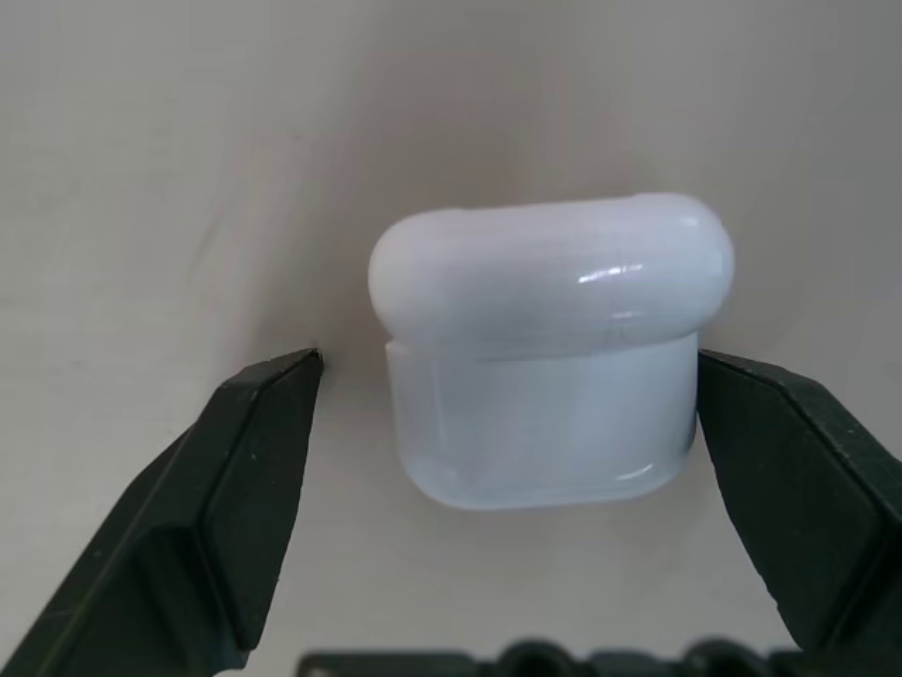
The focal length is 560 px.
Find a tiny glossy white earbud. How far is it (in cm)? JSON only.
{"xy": [543, 323], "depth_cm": 7.4}
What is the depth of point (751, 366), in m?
0.085
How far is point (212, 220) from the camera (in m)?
0.096
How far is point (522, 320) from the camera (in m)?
0.074
